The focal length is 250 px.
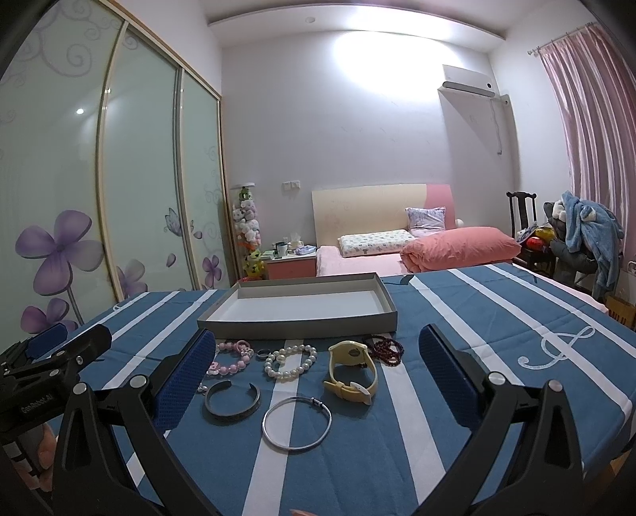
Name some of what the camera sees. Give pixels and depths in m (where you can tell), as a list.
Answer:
- white pearl bracelet (289, 361)
- dark open cuff (233, 401): 0.235 m
- blue striped cloth (477, 317): 0.342 m
- dark red bead bracelet (385, 349)
- grey tray (298, 319)
- thin silver bangle (296, 422)

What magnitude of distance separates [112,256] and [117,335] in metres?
0.71

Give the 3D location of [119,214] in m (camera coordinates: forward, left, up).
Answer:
(0.931, 1.012, 0.220)

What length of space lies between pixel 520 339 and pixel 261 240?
2.42 meters

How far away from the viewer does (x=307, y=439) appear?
0.18 meters

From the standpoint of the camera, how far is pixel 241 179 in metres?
2.37

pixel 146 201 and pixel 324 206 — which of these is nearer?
pixel 146 201

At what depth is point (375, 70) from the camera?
6.851 feet

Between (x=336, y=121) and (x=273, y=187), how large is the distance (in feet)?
3.13

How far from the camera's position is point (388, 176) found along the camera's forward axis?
2.34 m

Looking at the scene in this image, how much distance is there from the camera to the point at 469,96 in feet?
6.85

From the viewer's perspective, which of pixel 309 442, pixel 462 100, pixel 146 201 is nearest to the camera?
pixel 309 442

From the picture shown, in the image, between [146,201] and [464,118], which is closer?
[146,201]

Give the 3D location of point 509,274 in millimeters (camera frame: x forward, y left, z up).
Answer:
(493, -497, -44)

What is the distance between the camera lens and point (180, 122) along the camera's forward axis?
1.42 meters

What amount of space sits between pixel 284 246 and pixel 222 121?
5.123 ft

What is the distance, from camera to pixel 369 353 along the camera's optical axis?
1.006 ft

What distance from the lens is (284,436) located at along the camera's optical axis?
7.34 inches
